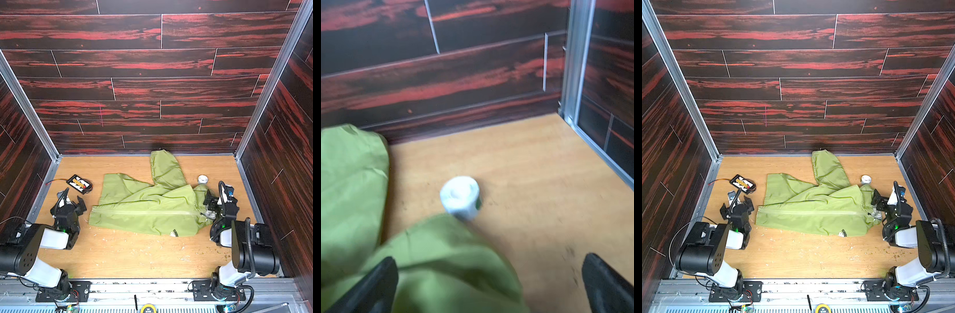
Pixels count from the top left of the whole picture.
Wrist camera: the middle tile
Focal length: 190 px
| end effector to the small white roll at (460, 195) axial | 6 inches. |
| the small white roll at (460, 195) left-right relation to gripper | Left. |
